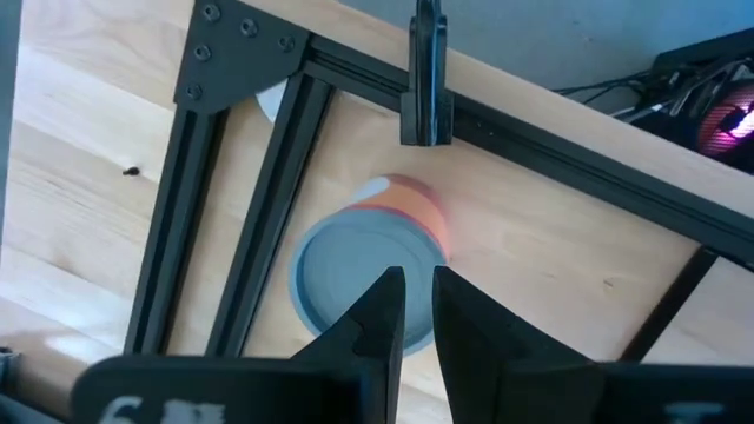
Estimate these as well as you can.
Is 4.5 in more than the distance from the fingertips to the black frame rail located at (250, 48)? no
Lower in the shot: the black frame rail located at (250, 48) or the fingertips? the fingertips
